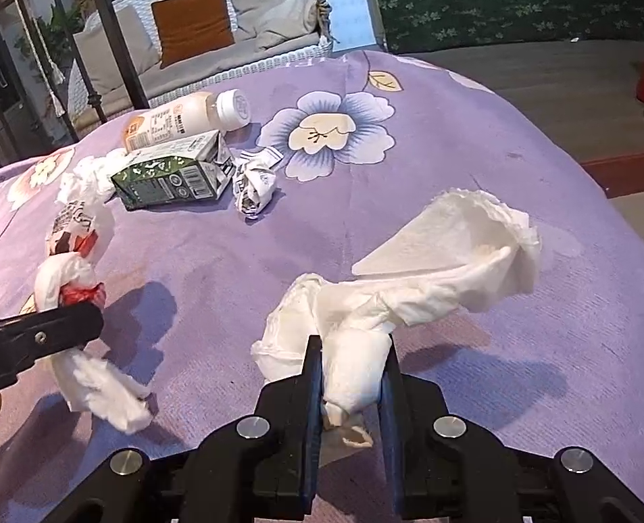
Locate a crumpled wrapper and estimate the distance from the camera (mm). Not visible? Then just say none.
<254, 185>, 325 millimeters
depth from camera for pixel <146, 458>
around 69 millimeters
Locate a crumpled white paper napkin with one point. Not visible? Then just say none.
<418, 269>
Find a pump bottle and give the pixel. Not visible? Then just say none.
none
